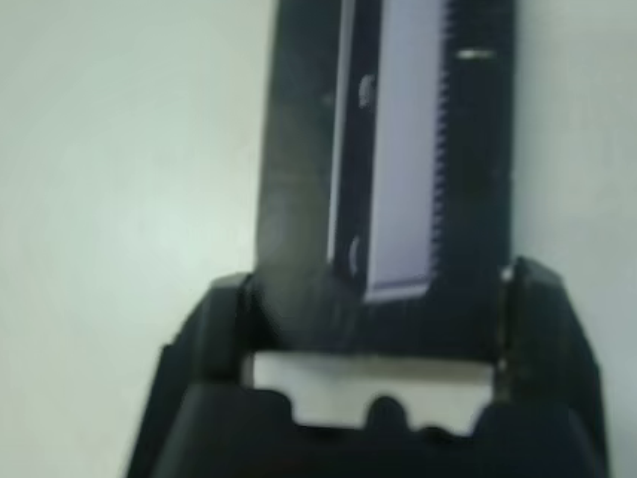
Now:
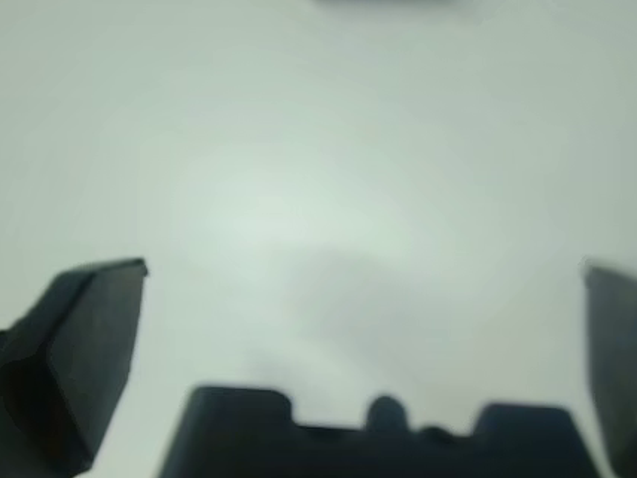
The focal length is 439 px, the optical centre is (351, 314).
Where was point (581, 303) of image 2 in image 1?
out of view
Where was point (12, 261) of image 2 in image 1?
out of view
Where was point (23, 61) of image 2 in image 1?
out of view
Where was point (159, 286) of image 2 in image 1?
out of view
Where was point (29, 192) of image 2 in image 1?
out of view
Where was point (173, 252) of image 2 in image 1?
out of view
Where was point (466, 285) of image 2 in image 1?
out of view
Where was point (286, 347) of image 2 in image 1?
out of view
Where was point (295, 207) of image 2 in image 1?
out of view
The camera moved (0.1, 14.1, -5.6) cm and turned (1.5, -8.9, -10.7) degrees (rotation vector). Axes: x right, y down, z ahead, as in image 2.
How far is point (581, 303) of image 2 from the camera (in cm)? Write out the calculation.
In image 1: out of view, so can't triangulate
Depth by eye ≈ 13.4 cm
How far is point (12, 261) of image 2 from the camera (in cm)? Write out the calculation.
In image 1: out of view, so can't triangulate
Depth by eye ≈ 18.6 cm
